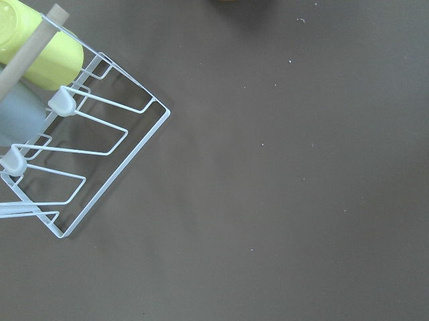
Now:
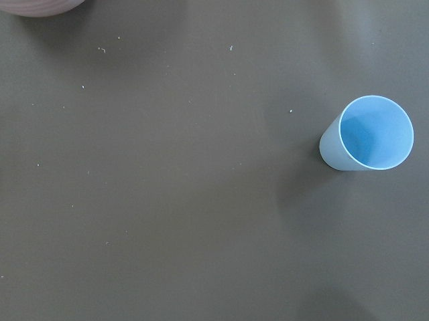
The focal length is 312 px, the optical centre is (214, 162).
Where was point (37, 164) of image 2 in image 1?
[262, 143]
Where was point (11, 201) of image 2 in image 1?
[244, 180]
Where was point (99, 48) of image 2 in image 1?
[298, 19]
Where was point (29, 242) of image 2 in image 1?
[270, 216]
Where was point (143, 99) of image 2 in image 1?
[355, 63]
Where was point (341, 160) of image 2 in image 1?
out of view
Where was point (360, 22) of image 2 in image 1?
out of view
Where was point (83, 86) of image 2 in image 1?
[290, 60]
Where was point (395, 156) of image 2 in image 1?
out of view
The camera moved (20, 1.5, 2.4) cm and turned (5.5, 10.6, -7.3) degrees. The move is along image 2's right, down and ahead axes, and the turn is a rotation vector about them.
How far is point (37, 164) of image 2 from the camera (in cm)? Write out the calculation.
Match in image 1: (262, 143)
Lens distortion: small
Without the rotation = (262, 143) rotated by (-5.5, -10.6, 7.3) degrees = (204, 176)
Shift in x = 204 − 37 = 167 px
Pixels from centre = 204 − 214 = -10 px
Depth = (focal length × move right − pixels from centre × move ahead) ÷ shift = (312 × 20 − (-10) × 2.4) ÷ 167 = (6240 − (-24)) ÷ 167 = 6264 ÷ 167 = 37.5 cm
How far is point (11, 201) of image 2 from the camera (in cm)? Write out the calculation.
Match in image 1: (244, 180)
Lens distortion: small
Without the rotation = (244, 180) rotated by (-5.5, -10.6, 7.3) degrees = (182, 210)
Shift in x = 182 − 11 = 171 px
Pixels from centre = 182 − 214 = -32 px
Depth = (focal length × move right − pixels from centre × move ahead) ÷ shift = (312 × 20 − (-32) × 2.4) ÷ 171 = (6240 − (-76.8)) ÷ 171 = 6316.8 ÷ 171 = 36.9 cm
